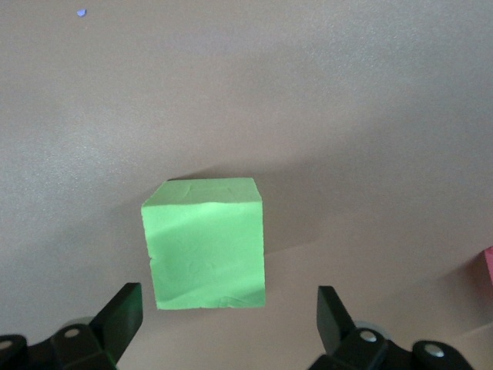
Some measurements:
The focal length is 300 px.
Quick check: the green cube at (204, 227) wider than 14 cm?
(A) Yes (B) No
=> (B)
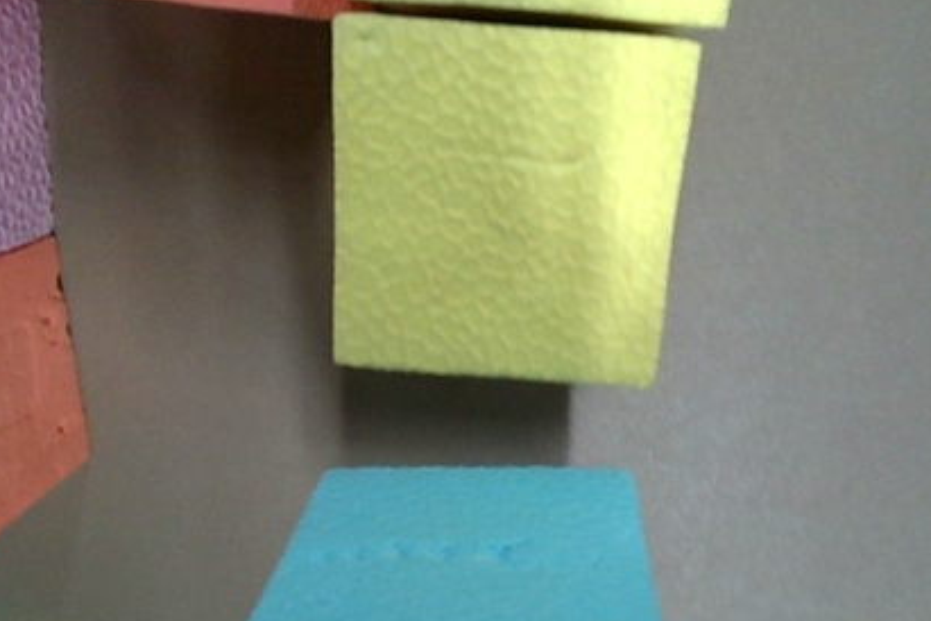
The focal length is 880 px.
Quick check: the green block at (508, 157) wider than 11 cm?
(A) No (B) Yes
=> (A)
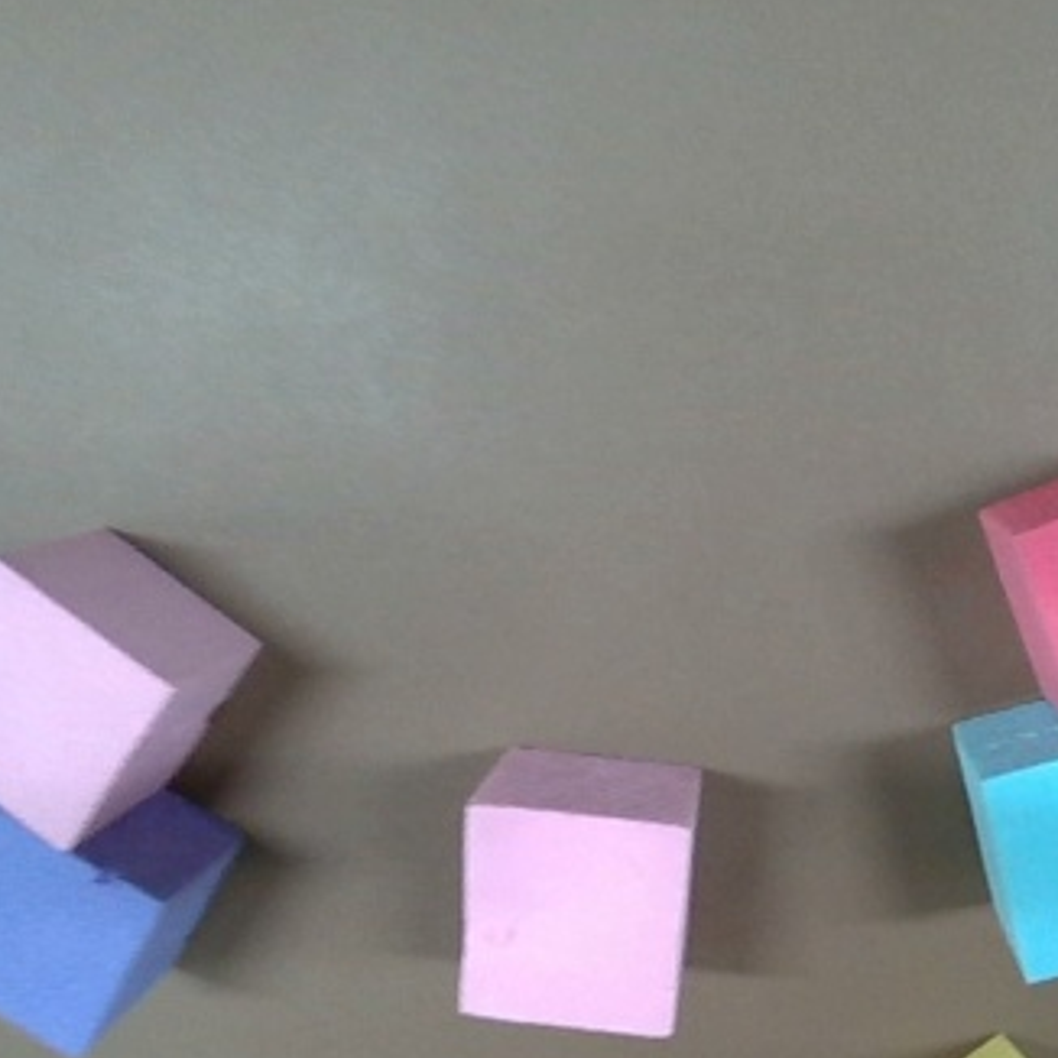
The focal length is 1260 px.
Quick check: the pale pink block at (576, 838) wider than 10 cm?
(A) No (B) Yes
=> (A)
